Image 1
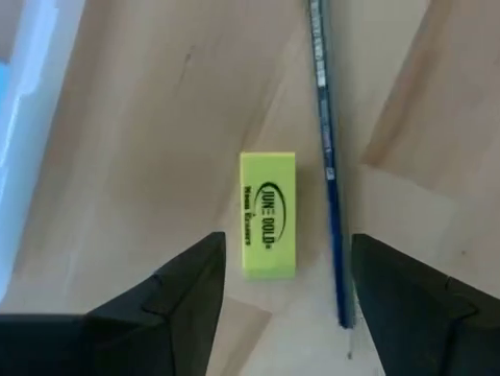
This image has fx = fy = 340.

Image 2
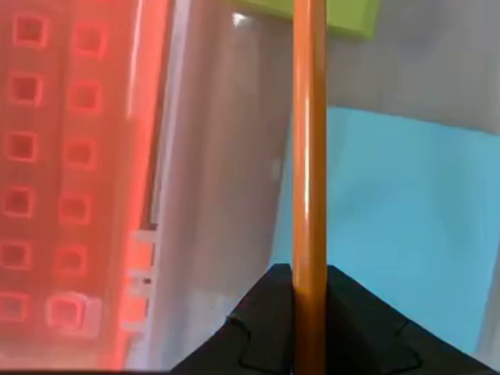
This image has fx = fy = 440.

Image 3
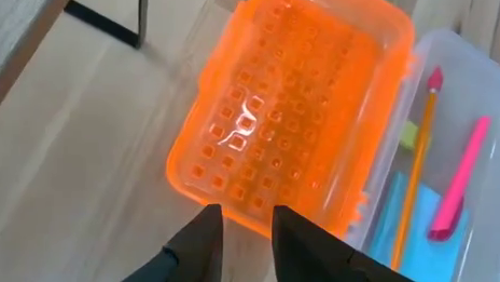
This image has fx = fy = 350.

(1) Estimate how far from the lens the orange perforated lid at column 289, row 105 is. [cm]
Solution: 29.1
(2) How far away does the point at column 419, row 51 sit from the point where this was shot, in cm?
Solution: 29.7
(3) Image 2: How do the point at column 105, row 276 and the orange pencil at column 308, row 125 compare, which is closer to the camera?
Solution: orange pencil at column 308, row 125
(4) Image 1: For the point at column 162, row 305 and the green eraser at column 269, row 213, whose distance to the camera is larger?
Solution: green eraser at column 269, row 213
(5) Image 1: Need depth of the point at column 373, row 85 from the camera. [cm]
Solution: 12.1
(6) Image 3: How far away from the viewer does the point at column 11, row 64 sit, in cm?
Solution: 10.3
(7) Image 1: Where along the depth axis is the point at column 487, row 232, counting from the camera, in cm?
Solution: 13.0
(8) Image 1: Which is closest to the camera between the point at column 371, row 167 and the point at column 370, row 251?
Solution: point at column 370, row 251
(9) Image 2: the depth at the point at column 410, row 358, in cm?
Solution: 6.0
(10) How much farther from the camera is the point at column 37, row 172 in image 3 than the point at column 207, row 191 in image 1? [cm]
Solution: 9.7
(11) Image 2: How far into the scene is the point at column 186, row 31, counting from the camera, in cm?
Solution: 13.8
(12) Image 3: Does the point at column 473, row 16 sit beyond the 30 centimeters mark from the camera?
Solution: Yes.
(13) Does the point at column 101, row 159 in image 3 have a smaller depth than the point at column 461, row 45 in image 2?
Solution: No.
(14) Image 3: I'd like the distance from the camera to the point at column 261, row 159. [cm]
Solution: 27.3
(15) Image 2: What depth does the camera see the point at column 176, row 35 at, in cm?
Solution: 13.8
